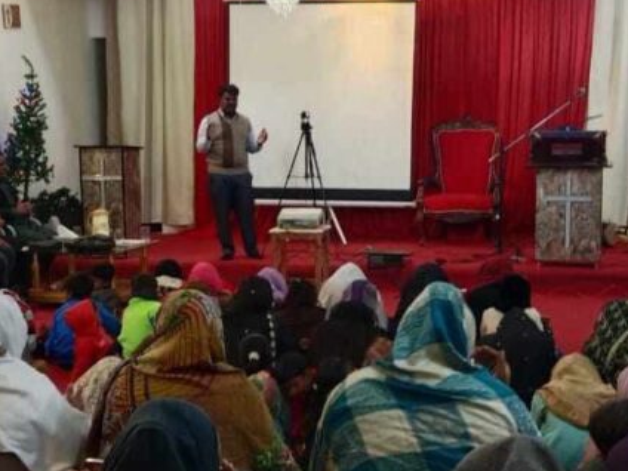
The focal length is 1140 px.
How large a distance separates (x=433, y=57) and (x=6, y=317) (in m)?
7.18

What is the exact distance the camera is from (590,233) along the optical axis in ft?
27.2

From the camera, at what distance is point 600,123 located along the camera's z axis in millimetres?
9749

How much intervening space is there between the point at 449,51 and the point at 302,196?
5.82ft

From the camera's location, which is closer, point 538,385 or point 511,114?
point 538,385

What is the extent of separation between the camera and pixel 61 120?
10.4 metres

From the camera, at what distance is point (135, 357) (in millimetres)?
3057

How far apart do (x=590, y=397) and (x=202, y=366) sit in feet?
3.89

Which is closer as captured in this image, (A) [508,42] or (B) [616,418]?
(B) [616,418]

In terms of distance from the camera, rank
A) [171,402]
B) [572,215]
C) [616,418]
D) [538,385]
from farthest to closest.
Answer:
[572,215] → [538,385] → [616,418] → [171,402]

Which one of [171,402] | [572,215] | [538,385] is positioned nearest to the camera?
[171,402]

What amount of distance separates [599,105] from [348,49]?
2131 millimetres

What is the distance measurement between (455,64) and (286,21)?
150 centimetres

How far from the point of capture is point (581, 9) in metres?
9.55

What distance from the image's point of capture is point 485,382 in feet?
9.08

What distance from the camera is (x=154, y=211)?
10.9 metres

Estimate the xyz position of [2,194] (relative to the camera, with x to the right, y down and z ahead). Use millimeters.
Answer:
(-2331, -305, 8337)

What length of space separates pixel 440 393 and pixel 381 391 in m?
0.14

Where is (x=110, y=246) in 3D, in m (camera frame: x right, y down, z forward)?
(-1.48, 0.08, 8.15)

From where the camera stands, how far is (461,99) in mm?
9999

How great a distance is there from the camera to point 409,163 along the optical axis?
988 cm

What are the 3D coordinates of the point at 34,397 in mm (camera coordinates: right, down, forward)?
(-764, 445, 3061)

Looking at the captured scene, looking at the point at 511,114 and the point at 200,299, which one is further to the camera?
the point at 511,114
